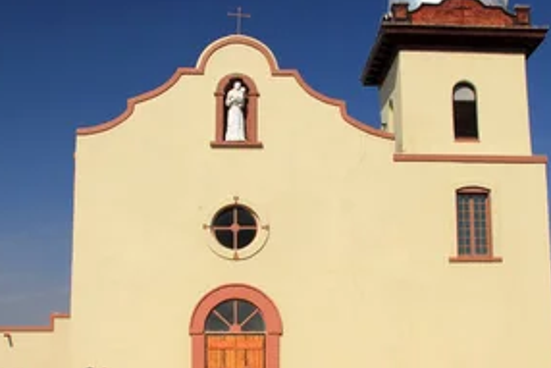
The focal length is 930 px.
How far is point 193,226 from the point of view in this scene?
901 inches

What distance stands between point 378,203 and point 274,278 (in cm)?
325

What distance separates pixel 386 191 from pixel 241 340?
517 cm

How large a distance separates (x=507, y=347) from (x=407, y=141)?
585cm

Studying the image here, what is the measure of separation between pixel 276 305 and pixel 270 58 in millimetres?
6337

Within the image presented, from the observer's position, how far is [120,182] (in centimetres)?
2307

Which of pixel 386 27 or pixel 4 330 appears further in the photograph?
pixel 4 330

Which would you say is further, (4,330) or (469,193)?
(4,330)

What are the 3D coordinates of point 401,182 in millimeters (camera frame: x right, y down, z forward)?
(3206, -49, 23493)

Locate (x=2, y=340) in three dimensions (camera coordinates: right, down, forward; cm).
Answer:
(-1032, 592, 3544)

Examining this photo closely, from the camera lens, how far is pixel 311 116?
78.0ft

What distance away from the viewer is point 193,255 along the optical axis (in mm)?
22737

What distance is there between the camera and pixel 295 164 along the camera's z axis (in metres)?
23.4

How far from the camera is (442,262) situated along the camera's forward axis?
23.1 metres

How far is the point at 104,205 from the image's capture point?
22.9 m

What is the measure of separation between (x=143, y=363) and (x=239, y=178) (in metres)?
5.08

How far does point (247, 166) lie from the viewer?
23355 mm

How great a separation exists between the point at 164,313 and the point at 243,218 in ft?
9.88

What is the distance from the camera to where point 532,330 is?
75.4 ft

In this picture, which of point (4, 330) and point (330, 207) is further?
point (4, 330)

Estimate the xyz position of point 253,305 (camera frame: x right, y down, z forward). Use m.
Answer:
(-0.54, 2.96, 22.61)
